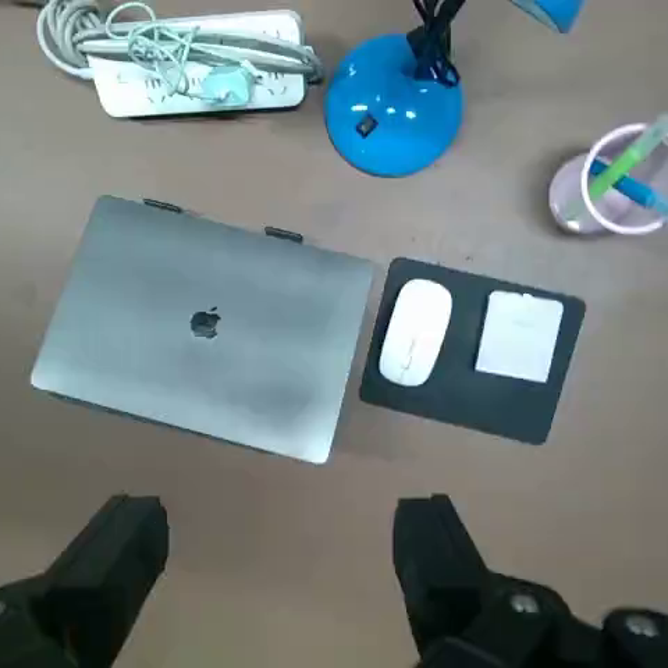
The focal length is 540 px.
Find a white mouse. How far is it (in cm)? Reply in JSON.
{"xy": [414, 330], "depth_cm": 55.2}
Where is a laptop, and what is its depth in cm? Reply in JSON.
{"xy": [209, 327], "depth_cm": 53.9}
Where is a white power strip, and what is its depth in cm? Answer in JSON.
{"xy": [194, 70], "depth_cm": 49.2}
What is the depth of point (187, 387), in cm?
52.9
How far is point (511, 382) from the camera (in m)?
0.573
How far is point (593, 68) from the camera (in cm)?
52.3
